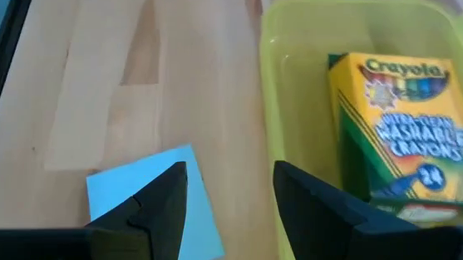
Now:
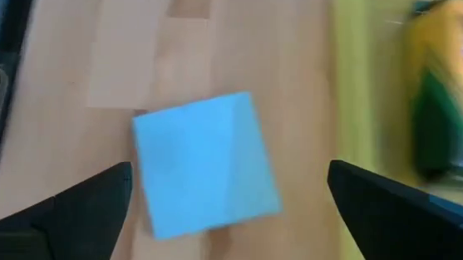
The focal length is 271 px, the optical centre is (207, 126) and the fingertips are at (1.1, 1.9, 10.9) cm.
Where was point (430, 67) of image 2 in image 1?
[345, 109]
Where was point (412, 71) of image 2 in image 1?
[335, 113]
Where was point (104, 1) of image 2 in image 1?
[65, 76]
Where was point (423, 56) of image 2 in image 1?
[339, 100]
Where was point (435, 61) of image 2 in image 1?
[348, 104]
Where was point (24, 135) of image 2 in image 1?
out of view
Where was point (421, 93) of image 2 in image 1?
[342, 132]
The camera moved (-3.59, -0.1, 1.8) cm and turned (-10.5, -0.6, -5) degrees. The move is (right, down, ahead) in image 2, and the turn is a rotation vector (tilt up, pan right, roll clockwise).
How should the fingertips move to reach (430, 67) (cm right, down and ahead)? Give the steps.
In image 1: (345, 109)
Lens distortion: small
With the camera's turn undone = (345, 109) rotated by (10.5, 0.6, 5) degrees = (355, 71)
Disparity in x = 355 - 430 = -75 px
Pixels from centre = 355 - 207 = 148 px
Depth = (focal length × move right - pixels from centre × move ahead) / disparity = (271 × (-3.59) - 148 × 1.8) / (-75) = (-972.89 - 266.4) / (-75) = -1239.29 / (-75) = 16.5 cm
Right of the camera = (x - centre x) × depth / focal length = (430 - 207) × 16.5 / 271 = 13.6 cm
Down from the camera = (y - centre y) × depth / focal length = (67 - 126) × 16.5 / 271 = -3.6 cm
Offset = (right, down, depth) - fingertips = (13.6, -3.6, 16.5) - (1.1, 1.9, 10.9) = (12.5, -5.5, 5.6) cm
Between the fingers? no
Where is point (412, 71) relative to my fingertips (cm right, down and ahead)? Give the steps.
In image 1: (335, 113)
Lens distortion: small
With the camera's turn undone = (335, 113) rotated by (10.5, 0.6, 5) degrees = (344, 74)
Disparity in x = 344 - 412 = -68 px
Pixels from centre = 344 - 207 = 137 px
Depth = (focal length × move right - pixels from centre × move ahead) / disparity = (271 × (-3.59) - 137 × 1.8) / (-68) = (-972.89 - 246.6) / (-68) = -1219.49 / (-68) = 17.9 cm
Right of the camera ≈ 13.7 cm
Down from the camera ≈ -3.7 cm
Offset = (right, down, depth) - fingertips = (13.7, -3.7, 17.9) - (1.1, 1.9, 10.9) = (12.6, -5.6, 7.0) cm
Between the fingers? no
